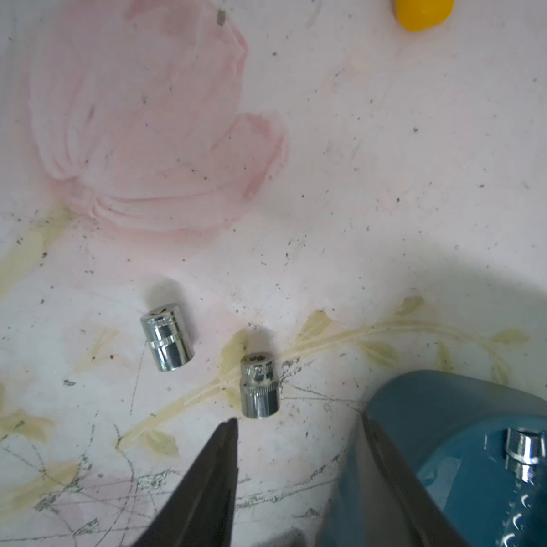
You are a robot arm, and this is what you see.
> Is the arm lined up on the small ridged socket @ (x=260, y=397), give or take 1 inch?
No.
> Give the depth of the small ridged socket @ (x=260, y=397) relative to the camera. Measure in inches.
Approximately 6 inches.
